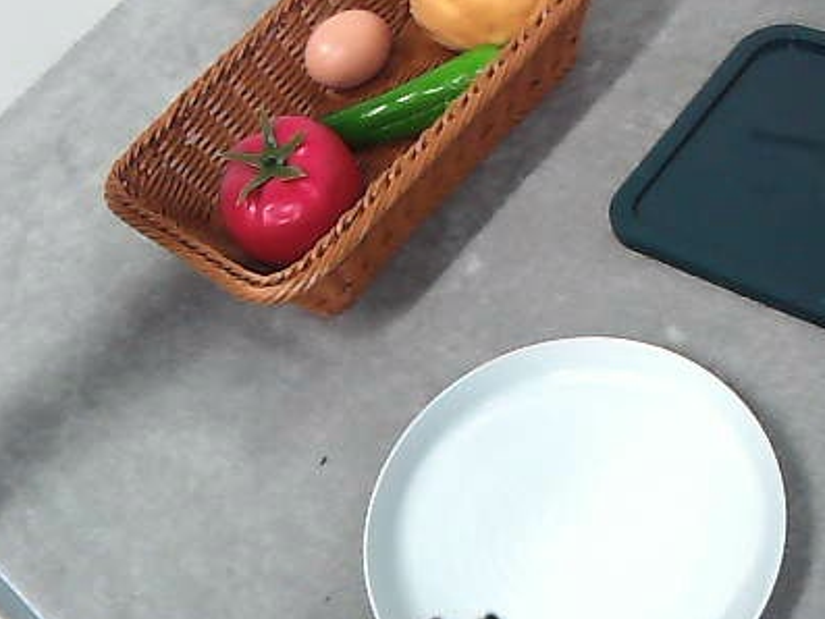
Prompt: What is the distance between the camera and the pale pinkish round fruit near <350, 46>? [mm]
Response: 575 mm

Prompt: From this photo, how wide is the pale pinkish round fruit near <350, 46>? [mm]
Response: 53 mm

